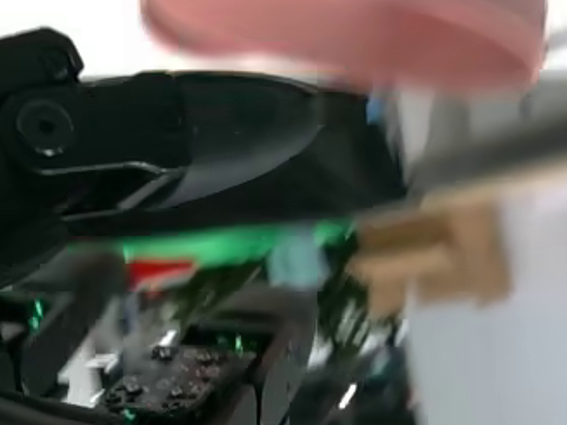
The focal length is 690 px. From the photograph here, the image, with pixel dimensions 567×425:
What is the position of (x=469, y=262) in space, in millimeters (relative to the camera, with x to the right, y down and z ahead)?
(555, 157, 2175)

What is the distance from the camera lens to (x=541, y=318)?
225.0 cm

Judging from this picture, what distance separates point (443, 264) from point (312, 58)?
6.445 feet

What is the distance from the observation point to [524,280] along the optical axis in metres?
2.27

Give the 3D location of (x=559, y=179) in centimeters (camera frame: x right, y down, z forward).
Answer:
(69.6, -8.0, 187.3)

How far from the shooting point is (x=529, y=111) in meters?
1.92

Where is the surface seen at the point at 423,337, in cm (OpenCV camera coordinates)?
(50.2, 45.7, 255.6)

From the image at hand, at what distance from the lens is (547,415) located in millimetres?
2272

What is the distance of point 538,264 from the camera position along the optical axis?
7.349ft

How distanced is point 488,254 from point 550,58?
5.246 feet

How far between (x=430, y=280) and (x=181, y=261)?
1544 mm

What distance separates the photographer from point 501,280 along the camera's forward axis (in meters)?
2.28

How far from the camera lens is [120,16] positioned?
420mm

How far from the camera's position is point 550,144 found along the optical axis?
74.65 inches

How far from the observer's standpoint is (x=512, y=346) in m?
2.33
